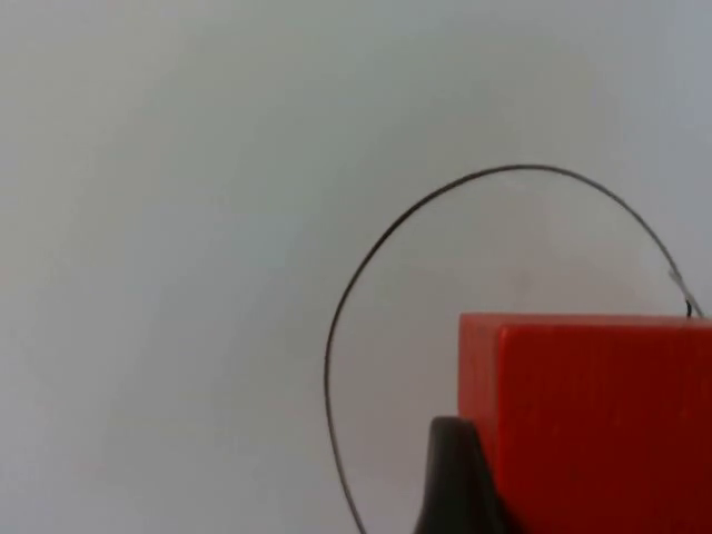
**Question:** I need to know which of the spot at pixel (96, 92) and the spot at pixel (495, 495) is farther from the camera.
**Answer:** The spot at pixel (96, 92).

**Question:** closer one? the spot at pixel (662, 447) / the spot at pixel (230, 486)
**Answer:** The spot at pixel (662, 447).

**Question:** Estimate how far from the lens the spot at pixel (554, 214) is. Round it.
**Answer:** About 15 centimetres.

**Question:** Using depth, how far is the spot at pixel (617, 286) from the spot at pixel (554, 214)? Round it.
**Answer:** About 2 centimetres.

